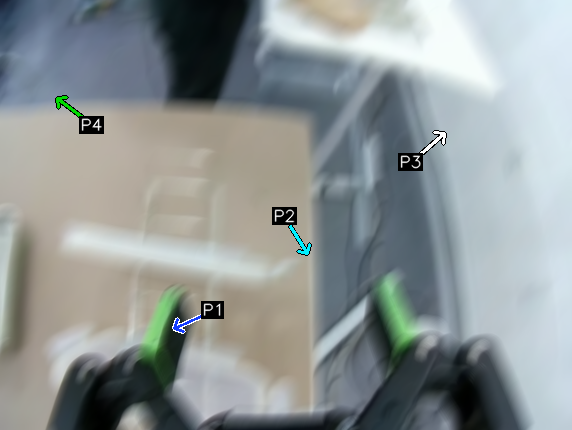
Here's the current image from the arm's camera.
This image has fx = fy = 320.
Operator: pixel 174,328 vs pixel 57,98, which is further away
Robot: Pixel 57,98.
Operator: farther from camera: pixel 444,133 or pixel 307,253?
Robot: Pixel 444,133.
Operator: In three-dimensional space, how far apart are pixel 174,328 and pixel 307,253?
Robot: 32 centimeters.
